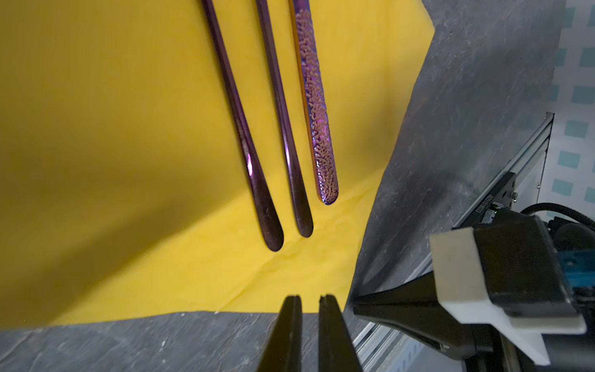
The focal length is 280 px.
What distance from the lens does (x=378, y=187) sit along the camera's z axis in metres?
0.20

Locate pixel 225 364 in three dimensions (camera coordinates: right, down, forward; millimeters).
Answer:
(-39, 90, 162)

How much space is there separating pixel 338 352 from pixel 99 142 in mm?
95

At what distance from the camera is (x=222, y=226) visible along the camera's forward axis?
0.13m

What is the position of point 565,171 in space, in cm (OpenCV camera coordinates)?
(53.1, -2.8, 51.9)

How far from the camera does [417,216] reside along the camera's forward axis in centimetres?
25.5

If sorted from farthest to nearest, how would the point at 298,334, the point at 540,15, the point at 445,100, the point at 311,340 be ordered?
the point at 540,15, the point at 445,100, the point at 311,340, the point at 298,334

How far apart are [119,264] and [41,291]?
0.070 ft

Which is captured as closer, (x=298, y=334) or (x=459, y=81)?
(x=298, y=334)

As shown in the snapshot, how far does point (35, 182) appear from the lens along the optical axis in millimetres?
88

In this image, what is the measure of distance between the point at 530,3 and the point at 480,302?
0.37 m

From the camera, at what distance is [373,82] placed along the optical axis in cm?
16.8

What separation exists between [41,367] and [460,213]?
35.5 centimetres

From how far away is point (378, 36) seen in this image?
0.520 feet

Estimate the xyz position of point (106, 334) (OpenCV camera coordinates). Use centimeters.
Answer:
(-7.5, 5.4, 11.9)

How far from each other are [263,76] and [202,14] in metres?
0.03

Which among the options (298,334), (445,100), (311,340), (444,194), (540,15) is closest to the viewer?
(298,334)

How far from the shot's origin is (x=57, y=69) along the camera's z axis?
0.08 metres

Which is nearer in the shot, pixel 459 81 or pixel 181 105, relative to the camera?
pixel 181 105

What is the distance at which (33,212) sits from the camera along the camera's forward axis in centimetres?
9.0

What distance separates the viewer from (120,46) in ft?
0.29

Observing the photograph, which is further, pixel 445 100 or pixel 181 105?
pixel 445 100

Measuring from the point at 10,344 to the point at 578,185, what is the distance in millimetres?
768
